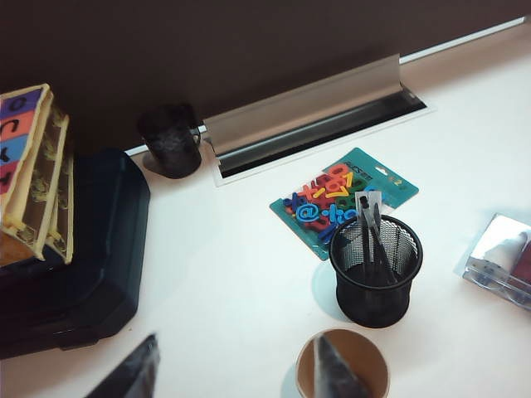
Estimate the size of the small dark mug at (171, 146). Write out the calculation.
True size ≈ 12.1 cm
Opposite edges: (165, 105), (176, 178)
Size in pixels = √((176 - 165)² + (178 - 105)²) = 74 px
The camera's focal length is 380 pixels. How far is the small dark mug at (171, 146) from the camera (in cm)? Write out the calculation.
Distance from the camera = focal length · true size / size in pixels = 380 · 12.1 / 74 = 62.1 cm
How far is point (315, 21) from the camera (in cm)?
61.5
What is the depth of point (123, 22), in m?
0.527
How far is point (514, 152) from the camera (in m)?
0.552
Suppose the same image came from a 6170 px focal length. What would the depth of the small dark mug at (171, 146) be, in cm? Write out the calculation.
Distance from the camera = focal length · true size / size in pixels = 6170 · 12.1 / 74 = 1008.9 cm
